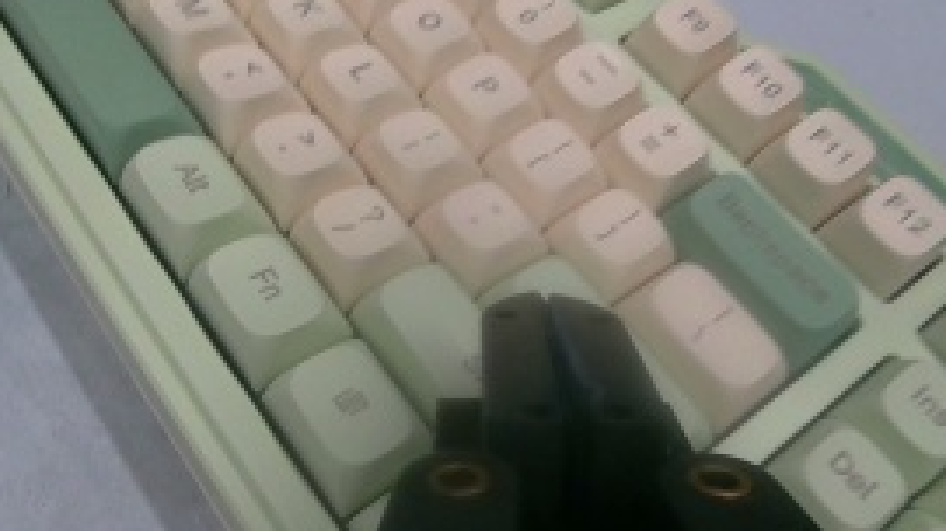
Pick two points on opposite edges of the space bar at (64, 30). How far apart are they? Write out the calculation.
Actual span ≈ 1.7 cm
Edges: (29, 54), (107, 2)
Span in the image = √((107 − 29)² + (54 − 2)²) = 94 px
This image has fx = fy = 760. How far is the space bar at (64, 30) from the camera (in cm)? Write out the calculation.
Depth = focal length × actual span / span in the image = 760 × 1.7 / 94 = 13.7 cm
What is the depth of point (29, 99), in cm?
13.3
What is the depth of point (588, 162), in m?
0.14
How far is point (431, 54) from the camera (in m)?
0.14
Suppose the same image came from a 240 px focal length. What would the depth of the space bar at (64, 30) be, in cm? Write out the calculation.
Depth = focal length × actual span / span in the image = 240 × 1.7 / 94 = 4.3 cm
